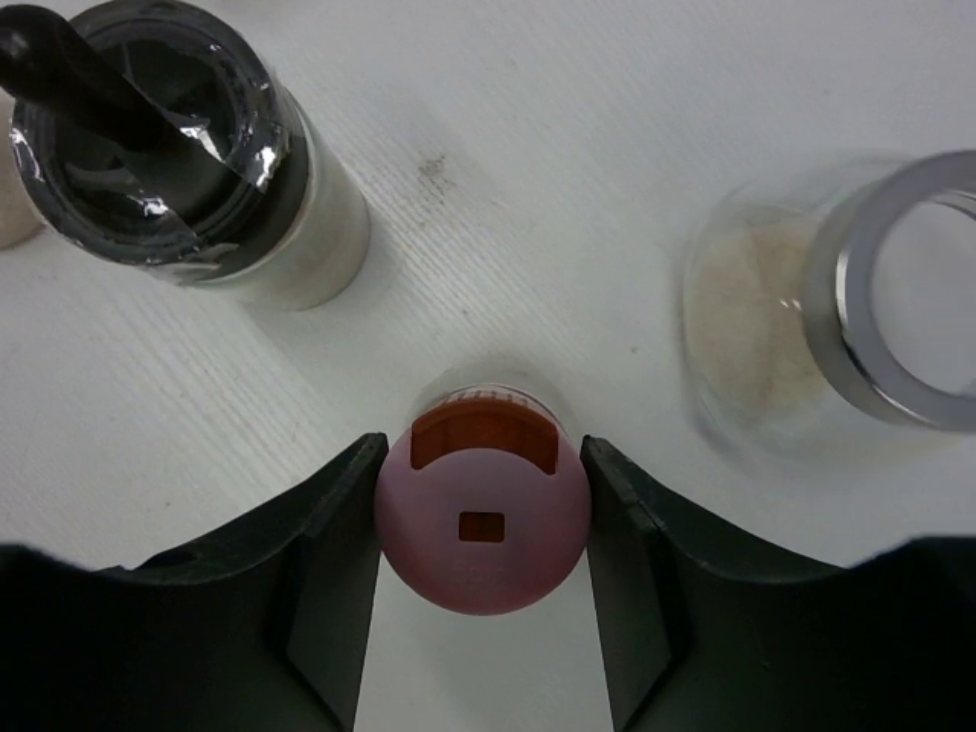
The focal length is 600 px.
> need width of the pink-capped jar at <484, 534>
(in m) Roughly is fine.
0.04 m
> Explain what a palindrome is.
A palindrome is a word or phrase that reads the same forwards and backwards, such as "level".
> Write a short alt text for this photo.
A black gripper holds a pink-capped container between two other containers on a white surface.
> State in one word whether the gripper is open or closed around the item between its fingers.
Closed
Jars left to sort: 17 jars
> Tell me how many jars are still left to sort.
17 jars
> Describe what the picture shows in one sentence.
Seen from above, two black gripper fingers hold a container by its round pink cap, with a black-topped container at the upper left and a clear, silver-rimmed jar at the right on a pale surface.
